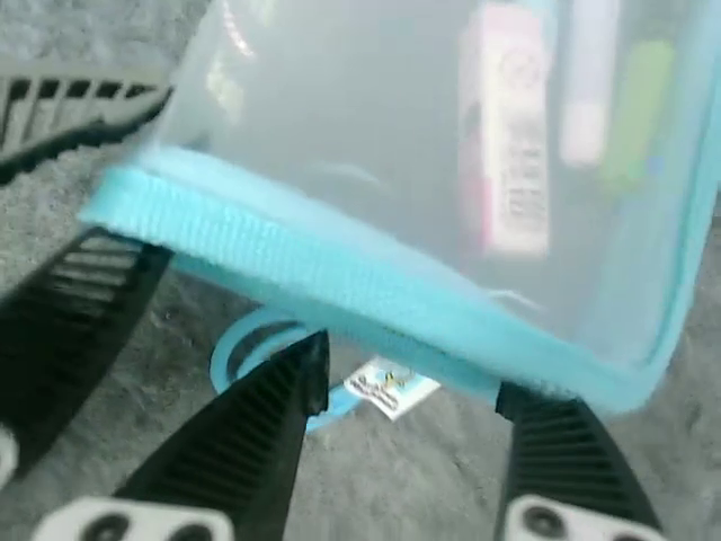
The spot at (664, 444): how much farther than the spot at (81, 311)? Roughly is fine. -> ~13 cm
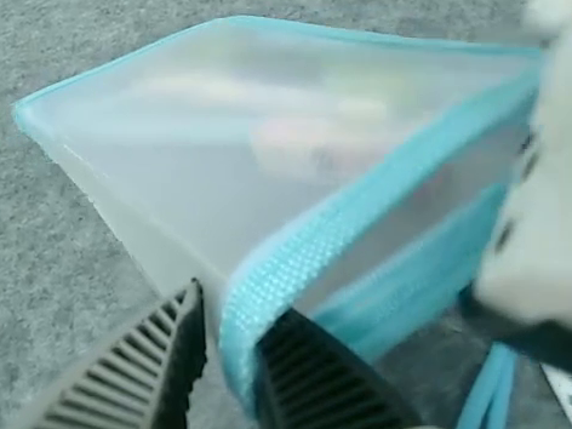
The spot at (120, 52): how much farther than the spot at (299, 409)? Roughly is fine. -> ~21 cm
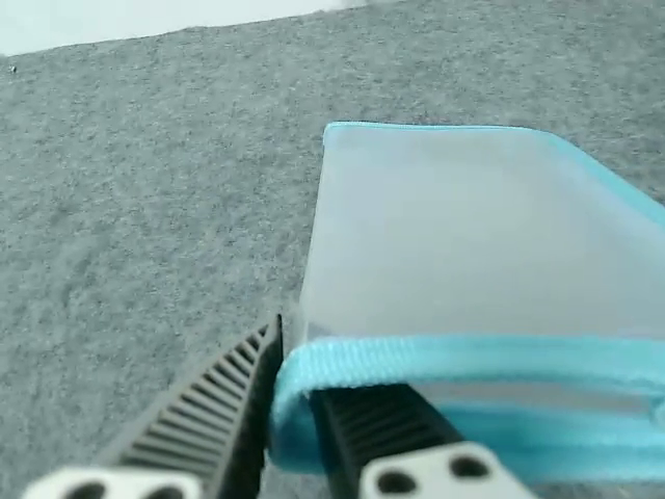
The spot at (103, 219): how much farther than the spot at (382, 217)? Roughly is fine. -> ~5 cm
